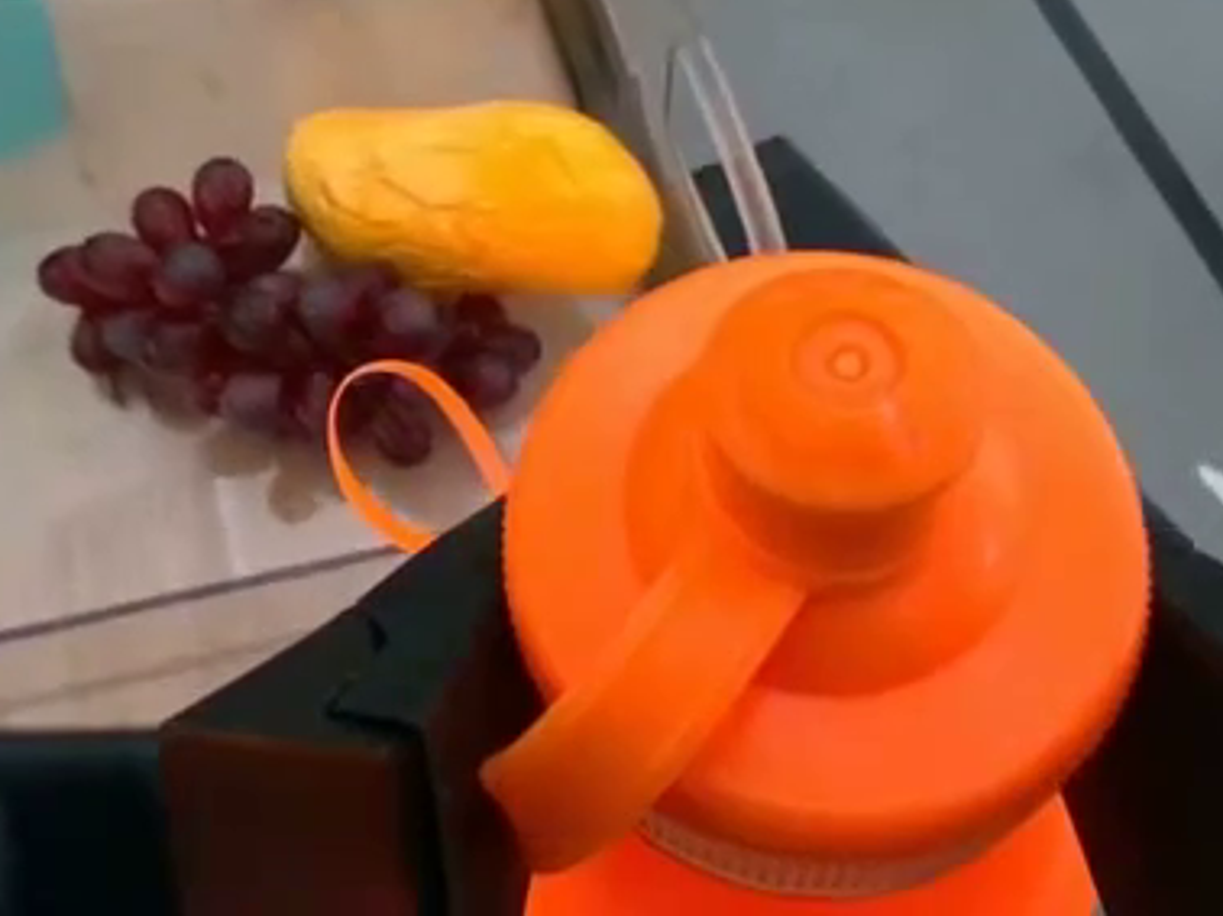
the yellow mango at x=473, y=195 max extent (cm) = 11.0
camera-to-yellow mango at x=473, y=195 distance (cm) = 28.9
the orange bottle at x=823, y=600 depth value (cm) = 6.9
width of the yellow mango at x=473, y=195 in scene (cm) = 5.3
